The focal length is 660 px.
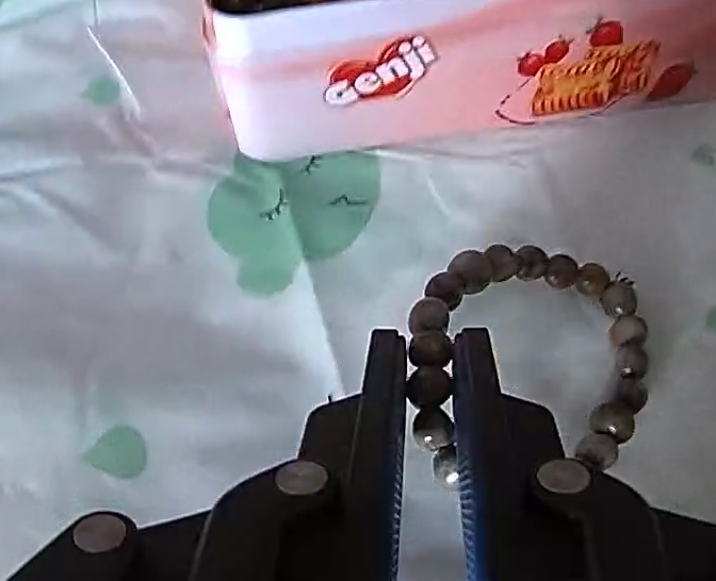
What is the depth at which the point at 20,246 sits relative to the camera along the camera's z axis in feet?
0.503

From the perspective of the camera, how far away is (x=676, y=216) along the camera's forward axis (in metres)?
0.162

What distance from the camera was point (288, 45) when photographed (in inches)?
5.78

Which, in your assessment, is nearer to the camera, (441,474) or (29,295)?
(441,474)

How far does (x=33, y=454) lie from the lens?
124 millimetres

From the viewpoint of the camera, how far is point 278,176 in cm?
17.6

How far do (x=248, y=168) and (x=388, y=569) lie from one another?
12.9cm

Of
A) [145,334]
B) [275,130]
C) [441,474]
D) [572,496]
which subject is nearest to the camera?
[572,496]

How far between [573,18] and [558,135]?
0.123ft

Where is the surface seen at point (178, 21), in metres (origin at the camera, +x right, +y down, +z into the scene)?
(-0.064, -0.090, 0.207)

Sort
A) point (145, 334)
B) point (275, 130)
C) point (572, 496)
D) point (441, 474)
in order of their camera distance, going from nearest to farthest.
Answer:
1. point (572, 496)
2. point (441, 474)
3. point (145, 334)
4. point (275, 130)

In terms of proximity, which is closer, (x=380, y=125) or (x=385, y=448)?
(x=385, y=448)

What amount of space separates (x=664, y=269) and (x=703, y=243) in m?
0.016

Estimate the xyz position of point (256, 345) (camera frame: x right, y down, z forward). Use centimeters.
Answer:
(-2.3, 1.3, 14.7)

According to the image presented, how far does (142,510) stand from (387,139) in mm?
115

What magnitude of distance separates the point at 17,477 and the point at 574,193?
0.501 feet

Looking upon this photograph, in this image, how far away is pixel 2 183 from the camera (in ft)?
0.537

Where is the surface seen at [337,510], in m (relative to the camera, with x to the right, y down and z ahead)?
(-0.003, 0.028, 0.080)

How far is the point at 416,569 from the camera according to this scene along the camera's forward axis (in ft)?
0.390

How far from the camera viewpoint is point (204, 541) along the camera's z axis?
7.1 centimetres

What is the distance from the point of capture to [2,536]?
0.113 m

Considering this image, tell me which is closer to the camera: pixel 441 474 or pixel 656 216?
pixel 441 474

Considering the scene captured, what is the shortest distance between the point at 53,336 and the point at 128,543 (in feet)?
0.275
